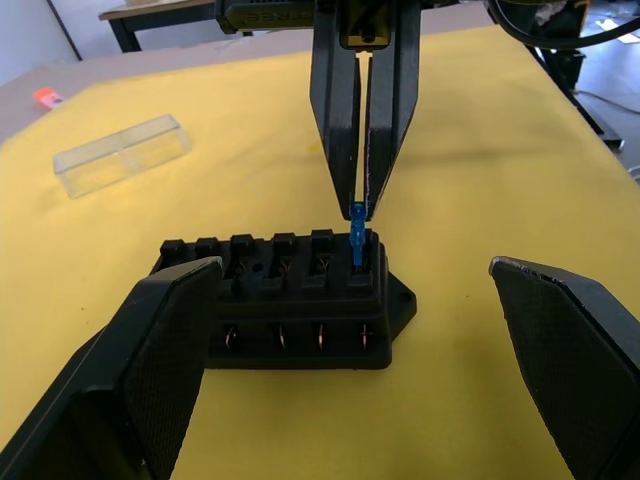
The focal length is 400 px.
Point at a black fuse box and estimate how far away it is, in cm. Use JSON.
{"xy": [296, 307], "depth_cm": 12.7}
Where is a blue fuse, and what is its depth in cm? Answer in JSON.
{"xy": [358, 212], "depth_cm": 13.0}
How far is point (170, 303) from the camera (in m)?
0.07
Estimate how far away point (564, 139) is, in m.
0.23
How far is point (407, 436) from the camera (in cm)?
11.4
